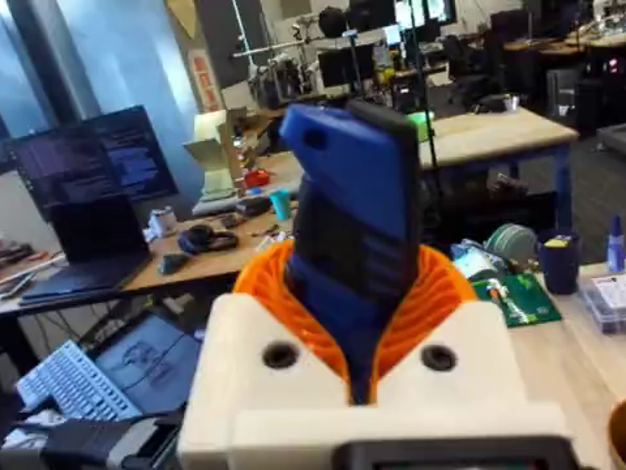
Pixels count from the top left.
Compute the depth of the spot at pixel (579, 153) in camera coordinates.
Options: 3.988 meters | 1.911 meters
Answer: 3.988 meters
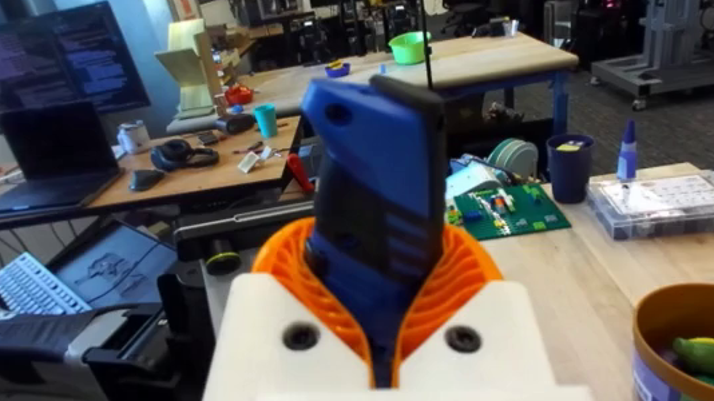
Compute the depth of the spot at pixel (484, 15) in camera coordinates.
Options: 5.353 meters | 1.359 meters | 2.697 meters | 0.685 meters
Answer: 5.353 meters
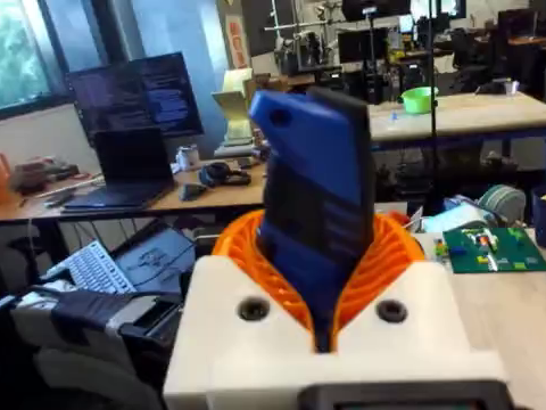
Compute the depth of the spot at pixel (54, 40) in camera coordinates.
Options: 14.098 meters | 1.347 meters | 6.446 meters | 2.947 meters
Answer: 2.947 meters
